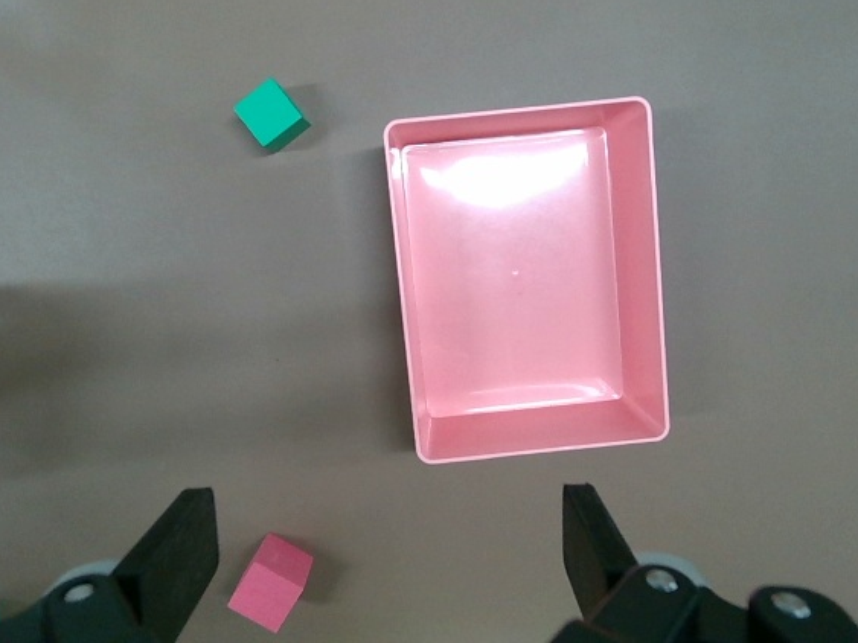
If this photo were rotated a quarter turn anticlockwise, which part would the green cube at pixel (267,110) end up in, bottom or top?
Answer:
Bottom
Pushing the green cube at pixel (267,110) leftward: does that bring it nearer the image centre?
Answer:
No
